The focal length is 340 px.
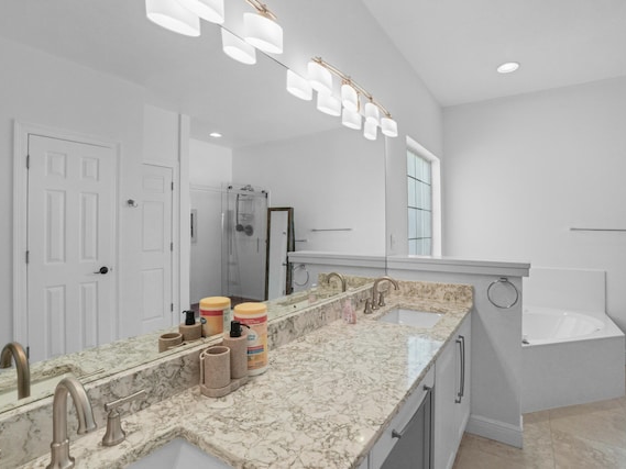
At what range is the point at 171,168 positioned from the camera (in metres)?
0.97

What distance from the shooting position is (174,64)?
99 centimetres

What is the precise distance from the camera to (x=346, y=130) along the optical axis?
1.90 metres

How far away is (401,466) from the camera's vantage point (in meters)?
1.09

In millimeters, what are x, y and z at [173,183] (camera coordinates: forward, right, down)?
(980, -400, -145)

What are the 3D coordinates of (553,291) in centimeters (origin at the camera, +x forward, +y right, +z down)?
(331, 241, 57)

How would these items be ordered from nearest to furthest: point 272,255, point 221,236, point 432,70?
1. point 221,236
2. point 272,255
3. point 432,70

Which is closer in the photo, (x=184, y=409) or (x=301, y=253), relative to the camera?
(x=184, y=409)

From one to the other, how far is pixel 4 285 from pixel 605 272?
4158mm

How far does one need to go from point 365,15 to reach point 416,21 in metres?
0.40

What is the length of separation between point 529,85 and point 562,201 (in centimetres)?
120

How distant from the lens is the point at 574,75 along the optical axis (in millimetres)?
3047

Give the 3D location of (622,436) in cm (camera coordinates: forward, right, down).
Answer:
(201, 189, 123)

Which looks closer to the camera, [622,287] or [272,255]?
[272,255]

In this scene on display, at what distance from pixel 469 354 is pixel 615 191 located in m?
2.43

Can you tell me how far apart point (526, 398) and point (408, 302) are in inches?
45.8

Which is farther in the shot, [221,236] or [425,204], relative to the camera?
[425,204]

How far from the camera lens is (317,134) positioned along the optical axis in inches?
66.4

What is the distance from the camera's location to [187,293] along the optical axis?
41.4 inches

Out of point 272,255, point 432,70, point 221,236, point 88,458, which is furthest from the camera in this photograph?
point 432,70

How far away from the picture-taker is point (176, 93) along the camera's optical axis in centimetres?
99

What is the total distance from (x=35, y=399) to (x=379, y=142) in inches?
81.3

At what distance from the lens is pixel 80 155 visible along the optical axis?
30.4 inches
